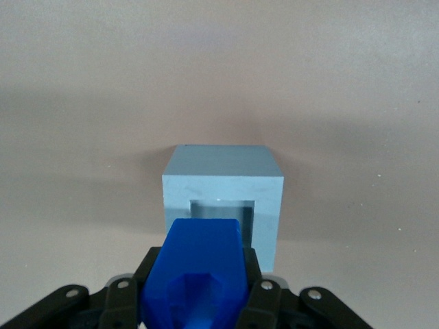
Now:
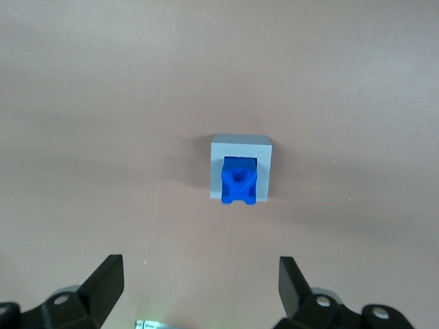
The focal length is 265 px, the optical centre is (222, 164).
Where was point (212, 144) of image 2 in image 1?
[165, 178]
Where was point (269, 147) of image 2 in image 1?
[279, 179]
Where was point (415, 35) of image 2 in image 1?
out of view
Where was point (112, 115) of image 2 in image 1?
out of view
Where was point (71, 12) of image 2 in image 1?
out of view
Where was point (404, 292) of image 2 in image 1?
out of view
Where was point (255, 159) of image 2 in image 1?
[251, 202]
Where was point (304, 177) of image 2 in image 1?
[327, 208]
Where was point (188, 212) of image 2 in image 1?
hidden
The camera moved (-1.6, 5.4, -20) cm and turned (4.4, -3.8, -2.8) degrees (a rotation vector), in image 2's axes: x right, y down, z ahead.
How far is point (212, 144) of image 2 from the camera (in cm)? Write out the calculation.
Same point in image 1: (165, 178)
Lens distortion: small
Without the rotation = (165, 178) rotated by (-4.4, 3.8, 2.8) degrees = (182, 196)
Shift in y = 196 - 144 = 52 px
Pixels from centre = 196 - 164 = 32 px
Depth = (focal length × move down - pixels from centre × move ahead) / shift = (265 × 5.4 - 32 × (-20)) / 52 = (1431 - (-640)) / 52 = 2071 / 52 = 39.8 cm
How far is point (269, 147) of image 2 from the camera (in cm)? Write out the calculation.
Same point in image 1: (279, 179)
Lens distortion: small
Without the rotation = (279, 179) rotated by (-4.4, 3.8, 2.8) degrees = (297, 203)
Shift in y = 203 - 147 = 56 px
Pixels from centre = 203 - 164 = 39 px
Depth = (focal length × move down - pixels from centre × move ahead) / shift = (265 × 5.4 - 39 × (-20)) / 56 = (1431 - (-780)) / 56 = 2211 / 56 = 39.5 cm
